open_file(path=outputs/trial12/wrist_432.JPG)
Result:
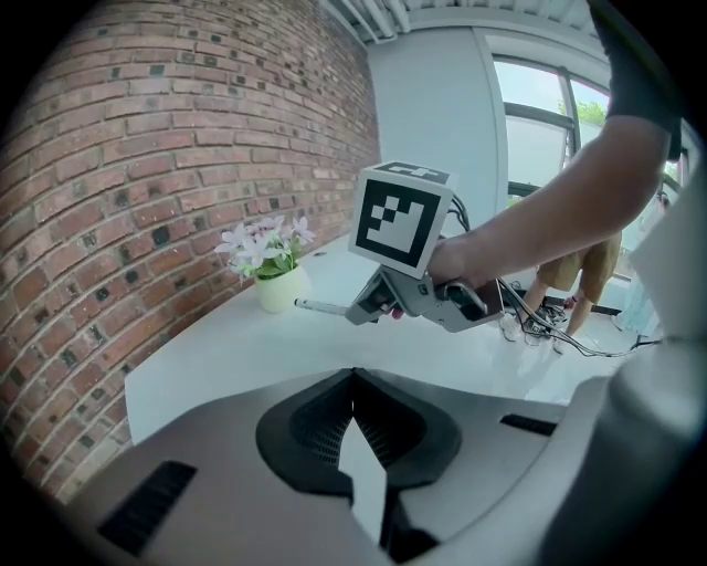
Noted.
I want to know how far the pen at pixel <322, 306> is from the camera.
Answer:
26.3 centimeters
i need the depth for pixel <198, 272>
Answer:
36.1 centimeters
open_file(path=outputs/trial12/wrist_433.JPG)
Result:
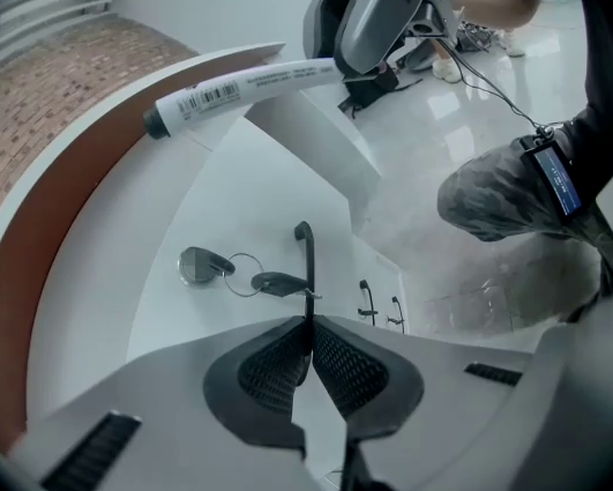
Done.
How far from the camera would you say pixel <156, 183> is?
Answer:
12.8 centimeters
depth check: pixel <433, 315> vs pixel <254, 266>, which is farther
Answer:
Pixel <433, 315>
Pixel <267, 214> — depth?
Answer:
20.5 centimeters
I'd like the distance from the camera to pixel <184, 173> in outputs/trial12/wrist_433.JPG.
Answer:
15.0 centimeters
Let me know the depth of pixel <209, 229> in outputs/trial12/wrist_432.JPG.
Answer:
37.1 centimeters
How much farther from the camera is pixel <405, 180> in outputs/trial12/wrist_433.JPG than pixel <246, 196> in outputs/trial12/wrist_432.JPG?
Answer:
25.2 centimeters
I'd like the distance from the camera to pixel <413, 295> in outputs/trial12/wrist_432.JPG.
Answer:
13.5 centimeters
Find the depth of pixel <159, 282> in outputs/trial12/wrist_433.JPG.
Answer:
11.3 centimeters
